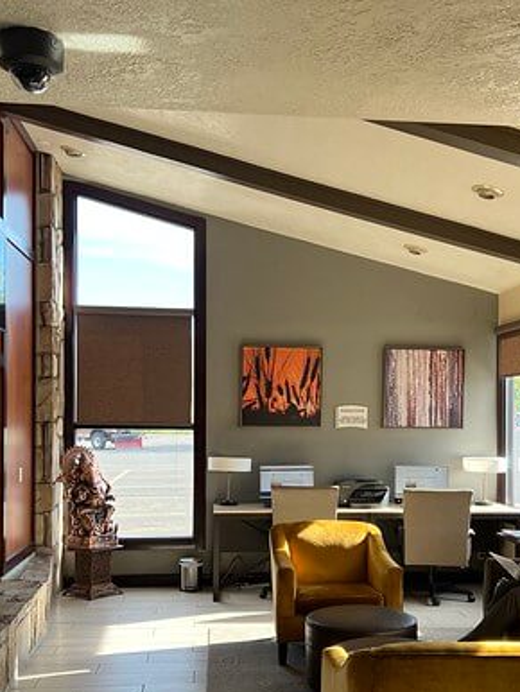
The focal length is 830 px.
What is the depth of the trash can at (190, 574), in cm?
716.4
